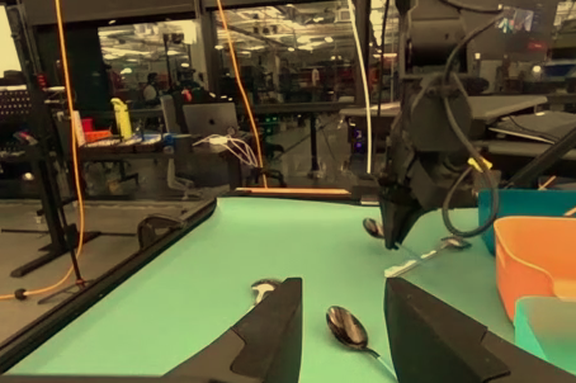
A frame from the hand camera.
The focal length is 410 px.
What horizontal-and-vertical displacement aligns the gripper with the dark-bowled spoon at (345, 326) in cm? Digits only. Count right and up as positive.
(2.9, -17.5)
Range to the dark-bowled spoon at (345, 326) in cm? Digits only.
39.8
